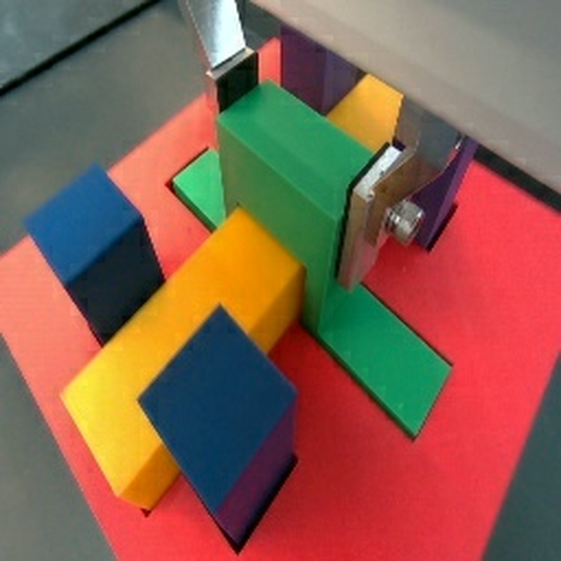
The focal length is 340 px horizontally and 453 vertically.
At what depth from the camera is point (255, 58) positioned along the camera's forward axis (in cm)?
14.1

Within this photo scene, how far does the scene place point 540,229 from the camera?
18.0cm

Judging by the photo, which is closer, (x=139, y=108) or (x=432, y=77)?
(x=432, y=77)

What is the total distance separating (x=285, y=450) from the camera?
11.6 cm

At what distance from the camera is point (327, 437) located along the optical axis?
0.14 metres

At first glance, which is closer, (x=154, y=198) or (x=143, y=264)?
(x=143, y=264)

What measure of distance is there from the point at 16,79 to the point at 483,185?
42.0cm

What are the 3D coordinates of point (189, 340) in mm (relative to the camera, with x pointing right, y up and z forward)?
(-24, -13, 96)

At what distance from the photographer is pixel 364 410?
5.61 inches

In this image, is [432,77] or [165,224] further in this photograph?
[165,224]

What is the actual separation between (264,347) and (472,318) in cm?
9.8

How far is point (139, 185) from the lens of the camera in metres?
0.20

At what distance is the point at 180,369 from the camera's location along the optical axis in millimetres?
93

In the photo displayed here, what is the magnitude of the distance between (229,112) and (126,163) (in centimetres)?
10.2

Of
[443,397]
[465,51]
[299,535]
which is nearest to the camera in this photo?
[465,51]

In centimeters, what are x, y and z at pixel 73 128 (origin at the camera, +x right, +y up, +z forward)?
(-18.3, 10.4, 30.9)

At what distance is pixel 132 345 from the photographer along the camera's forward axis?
0.13 meters

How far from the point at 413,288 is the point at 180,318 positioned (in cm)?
11.0

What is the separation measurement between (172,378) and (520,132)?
0.09 meters

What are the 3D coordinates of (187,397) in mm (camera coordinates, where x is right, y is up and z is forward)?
(-23, -23, 90)

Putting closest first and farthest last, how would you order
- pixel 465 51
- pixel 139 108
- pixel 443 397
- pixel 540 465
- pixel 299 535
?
pixel 465 51, pixel 299 535, pixel 443 397, pixel 540 465, pixel 139 108

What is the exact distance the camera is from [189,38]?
1.211ft

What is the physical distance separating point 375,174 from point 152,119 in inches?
10.38
